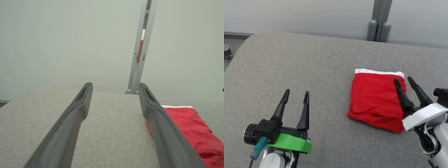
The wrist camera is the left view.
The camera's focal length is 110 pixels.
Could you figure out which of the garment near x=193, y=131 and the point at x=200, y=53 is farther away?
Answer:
The point at x=200, y=53
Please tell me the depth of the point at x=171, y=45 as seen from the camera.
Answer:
About 71.2 cm
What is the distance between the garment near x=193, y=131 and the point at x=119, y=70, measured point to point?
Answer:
About 57.5 cm
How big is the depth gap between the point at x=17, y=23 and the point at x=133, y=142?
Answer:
About 36.1 cm
